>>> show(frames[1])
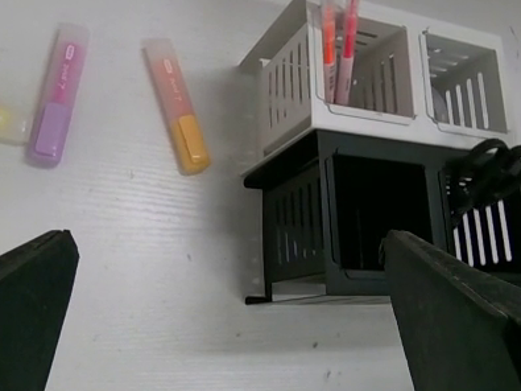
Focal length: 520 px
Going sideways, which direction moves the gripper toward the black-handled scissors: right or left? right
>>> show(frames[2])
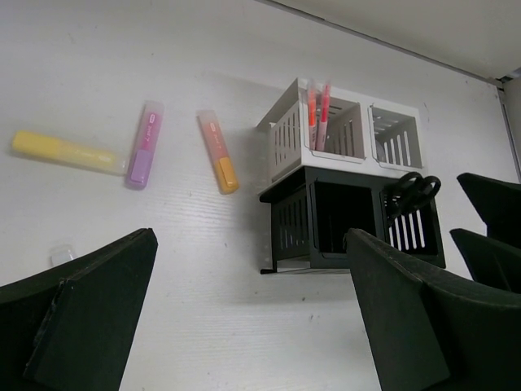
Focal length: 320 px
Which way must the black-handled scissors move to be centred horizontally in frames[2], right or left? left
